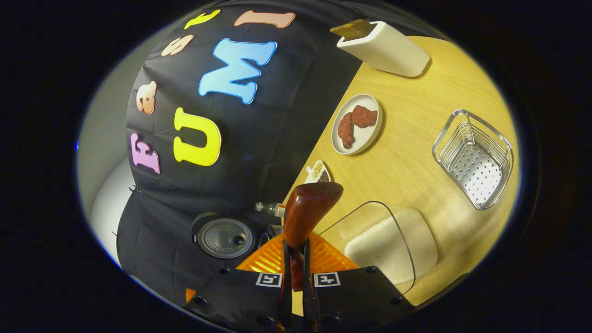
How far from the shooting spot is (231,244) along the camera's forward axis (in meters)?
0.411

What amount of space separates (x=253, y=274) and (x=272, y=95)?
2.155ft

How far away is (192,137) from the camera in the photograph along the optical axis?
631mm

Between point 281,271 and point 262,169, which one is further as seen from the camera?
point 262,169

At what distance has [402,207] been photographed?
209mm

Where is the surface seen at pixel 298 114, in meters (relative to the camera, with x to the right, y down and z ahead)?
(0.005, -0.275, 0.618)

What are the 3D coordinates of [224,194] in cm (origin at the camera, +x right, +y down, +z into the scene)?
(-46.0, 17.5, 84.8)

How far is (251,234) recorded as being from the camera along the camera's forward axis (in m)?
0.421

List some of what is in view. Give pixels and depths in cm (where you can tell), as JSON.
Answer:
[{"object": "open rice cooker lid", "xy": [224, 236], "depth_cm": 40.4}, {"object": "worktop", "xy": [416, 162], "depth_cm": 20.5}, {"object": "chopstick holder", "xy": [386, 49]}, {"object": "plate", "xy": [357, 124], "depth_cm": 39.1}, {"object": "metal wire basket", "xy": [474, 159]}, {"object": "wooden spoon", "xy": [307, 212], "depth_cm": 8.6}]

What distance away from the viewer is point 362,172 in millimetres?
350

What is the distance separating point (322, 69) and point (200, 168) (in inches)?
33.50

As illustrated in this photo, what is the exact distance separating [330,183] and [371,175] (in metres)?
0.273

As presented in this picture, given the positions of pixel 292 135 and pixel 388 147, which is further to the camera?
pixel 292 135

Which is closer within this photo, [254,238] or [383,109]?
[383,109]

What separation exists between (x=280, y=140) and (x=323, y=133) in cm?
20.3

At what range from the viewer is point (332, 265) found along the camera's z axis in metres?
0.079

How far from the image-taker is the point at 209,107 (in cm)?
55.7

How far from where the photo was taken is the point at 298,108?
0.600m
